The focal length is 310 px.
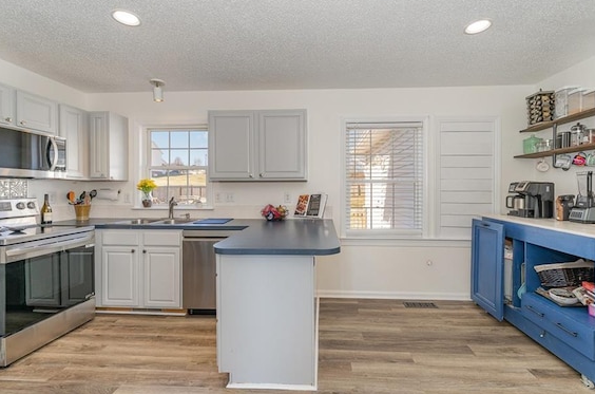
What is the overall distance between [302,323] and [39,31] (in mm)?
2722

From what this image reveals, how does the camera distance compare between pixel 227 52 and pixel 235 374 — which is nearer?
pixel 235 374

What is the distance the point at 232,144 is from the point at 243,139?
12cm

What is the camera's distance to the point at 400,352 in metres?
2.33

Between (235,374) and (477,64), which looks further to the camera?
(477,64)

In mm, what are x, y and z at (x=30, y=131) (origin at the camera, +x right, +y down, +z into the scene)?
(-2232, -550, 2593)

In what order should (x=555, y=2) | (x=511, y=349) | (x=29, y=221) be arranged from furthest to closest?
1. (x=29, y=221)
2. (x=511, y=349)
3. (x=555, y=2)

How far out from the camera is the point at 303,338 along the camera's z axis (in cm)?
186

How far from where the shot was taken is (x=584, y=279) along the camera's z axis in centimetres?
234

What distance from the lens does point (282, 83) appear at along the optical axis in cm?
326

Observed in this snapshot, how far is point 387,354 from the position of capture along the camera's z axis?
230cm

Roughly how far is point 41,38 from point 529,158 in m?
4.59

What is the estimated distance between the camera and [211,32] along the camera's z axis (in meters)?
2.20

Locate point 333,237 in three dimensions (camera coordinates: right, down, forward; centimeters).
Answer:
(26, 28, 214)

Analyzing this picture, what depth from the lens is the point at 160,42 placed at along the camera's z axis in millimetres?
2360

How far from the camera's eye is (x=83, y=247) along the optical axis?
285 centimetres

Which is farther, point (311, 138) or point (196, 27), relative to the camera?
point (311, 138)

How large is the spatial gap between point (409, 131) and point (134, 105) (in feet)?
10.5

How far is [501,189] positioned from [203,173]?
133 inches

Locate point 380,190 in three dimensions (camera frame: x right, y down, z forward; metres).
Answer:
(0.96, -0.08, 3.52)

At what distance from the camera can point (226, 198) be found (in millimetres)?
3544

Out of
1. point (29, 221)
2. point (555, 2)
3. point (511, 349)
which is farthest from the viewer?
point (29, 221)

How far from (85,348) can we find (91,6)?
95.7 inches
